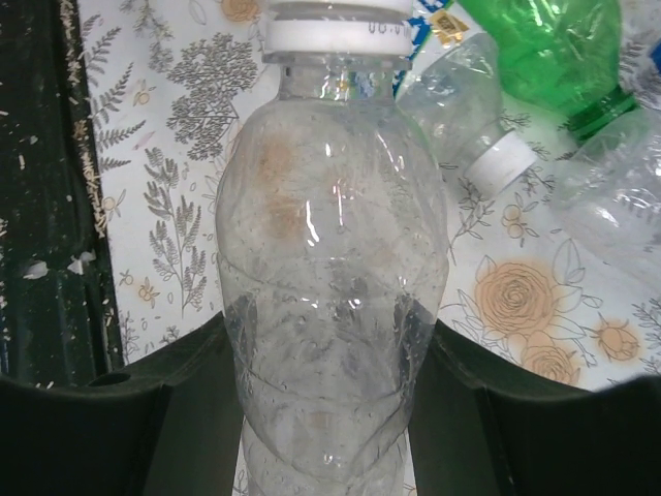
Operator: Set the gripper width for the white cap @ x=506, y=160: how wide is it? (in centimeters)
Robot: A gripper closing on the white cap @ x=506, y=160 needs an opening of about 2 centimeters.
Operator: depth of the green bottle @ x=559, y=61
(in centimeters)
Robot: The estimated depth of the green bottle @ x=559, y=61 from the camera is 19 centimeters.
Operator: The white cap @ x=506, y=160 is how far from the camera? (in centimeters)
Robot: Looking through the camera, the white cap @ x=506, y=160 is about 18 centimeters away.
